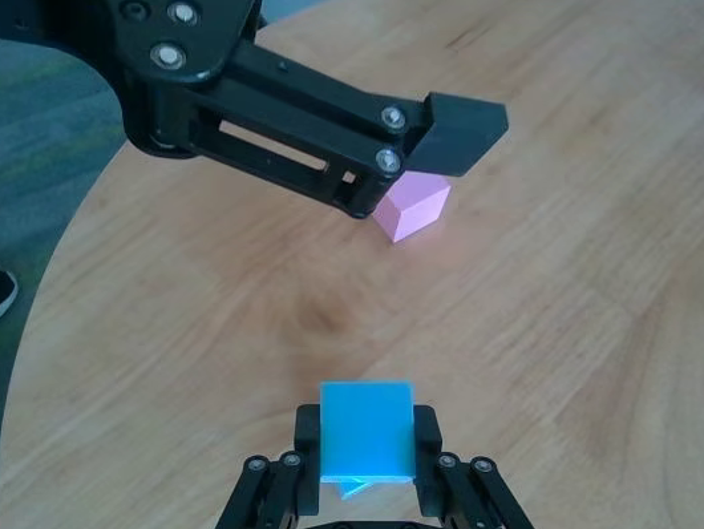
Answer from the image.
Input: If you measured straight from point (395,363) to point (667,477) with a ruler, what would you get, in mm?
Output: 130 mm
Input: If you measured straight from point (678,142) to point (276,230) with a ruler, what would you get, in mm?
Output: 249 mm
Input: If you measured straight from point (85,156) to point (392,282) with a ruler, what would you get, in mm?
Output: 1134 mm
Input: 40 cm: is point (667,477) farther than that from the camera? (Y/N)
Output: N
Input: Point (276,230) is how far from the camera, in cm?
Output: 27.9 cm
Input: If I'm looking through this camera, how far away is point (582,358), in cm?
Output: 25.7 cm
